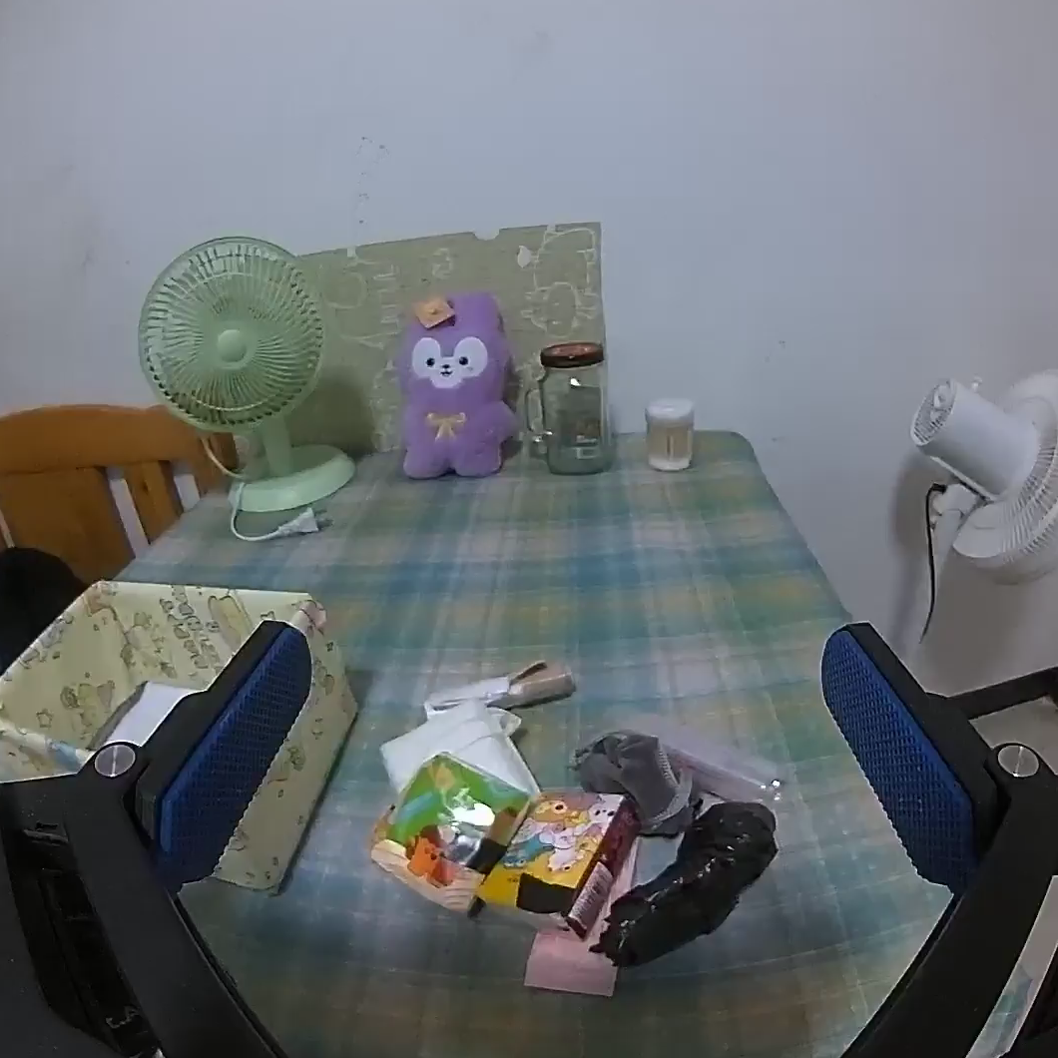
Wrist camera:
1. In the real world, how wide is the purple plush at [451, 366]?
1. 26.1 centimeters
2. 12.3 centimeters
2
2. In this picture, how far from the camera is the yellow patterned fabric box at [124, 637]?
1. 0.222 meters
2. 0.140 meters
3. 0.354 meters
3
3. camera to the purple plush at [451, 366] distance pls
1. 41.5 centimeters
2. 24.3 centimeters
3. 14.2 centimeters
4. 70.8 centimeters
4
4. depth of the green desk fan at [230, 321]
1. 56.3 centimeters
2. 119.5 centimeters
1
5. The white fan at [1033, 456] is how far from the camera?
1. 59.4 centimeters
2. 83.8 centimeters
1
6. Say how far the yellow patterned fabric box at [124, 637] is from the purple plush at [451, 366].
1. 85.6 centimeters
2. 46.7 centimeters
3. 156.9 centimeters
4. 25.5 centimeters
2
